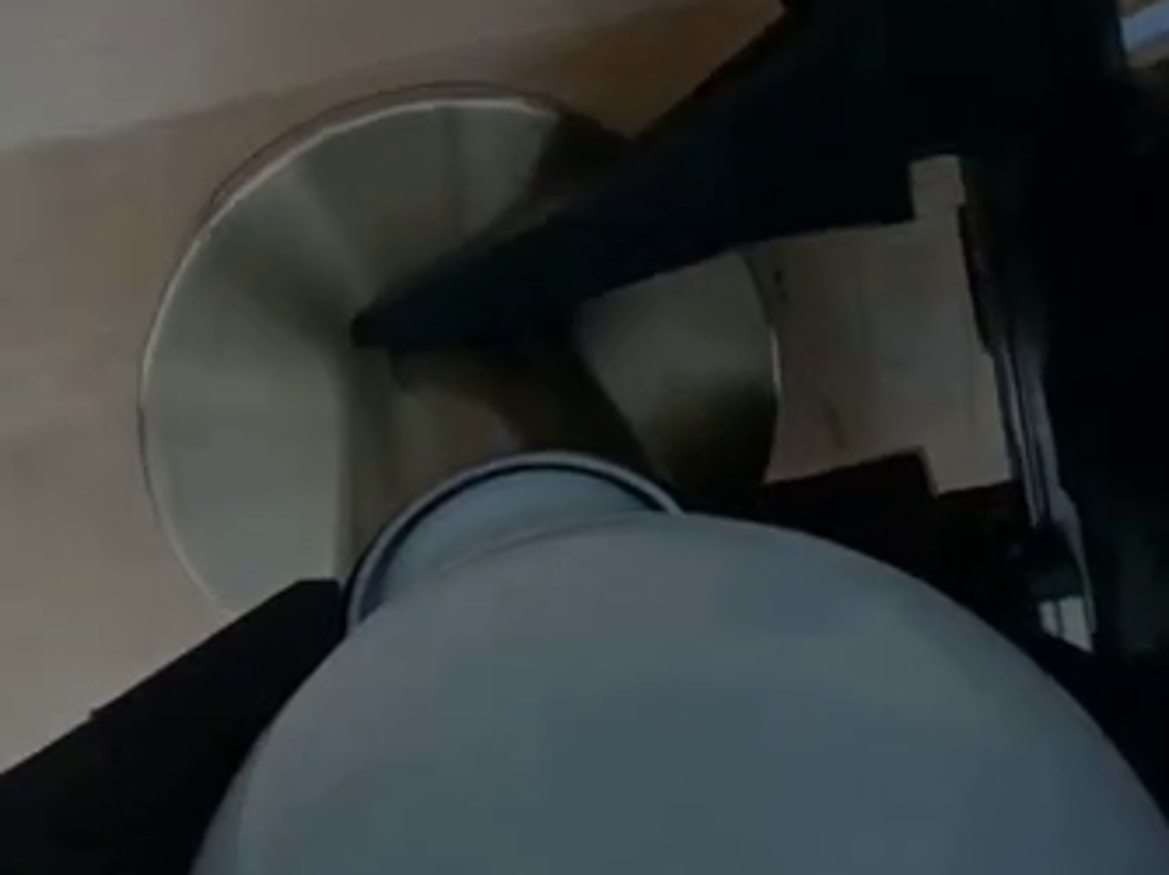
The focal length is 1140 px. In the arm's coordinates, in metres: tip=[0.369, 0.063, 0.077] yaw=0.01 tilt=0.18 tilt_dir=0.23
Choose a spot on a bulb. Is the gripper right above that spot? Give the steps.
Bulb: pixel (701, 740)
Spot straight below the gripper: (460, 367)
Gap right in the image: about -0.008 m (measured in the arm's xy plane; from this camera angle, the point appears right of the landing spot)
Gap up in the image: about 0.019 m (measured in the arm's xy plane; from this camera angle, the point appears below the landing spot)
Image right, in the arm's axes = (cos(yaw), sin(yaw)) = (cos(0.01), sin(0.01)) = (1.000, 0.010)
Image up, in the arm's axes = (-sin(yaw), cos(yaw)) = (-0.010, 1.000)
Move = gap right * image right + gap up * image up = -0.008 * (1.000, 0.010) + 0.019 * (-0.010, 1.000) = (-0.008, 0.019) m
Goal = tip + move = (0.369, 0.063) + (-0.008, 0.019) = (0.361, 0.082) m
Length of the move = sqrt((-0.008)^2 + 0.019^2) = 0.021 m
Lined up (within 0.02 m)? 0.021 >= 0.02, so no
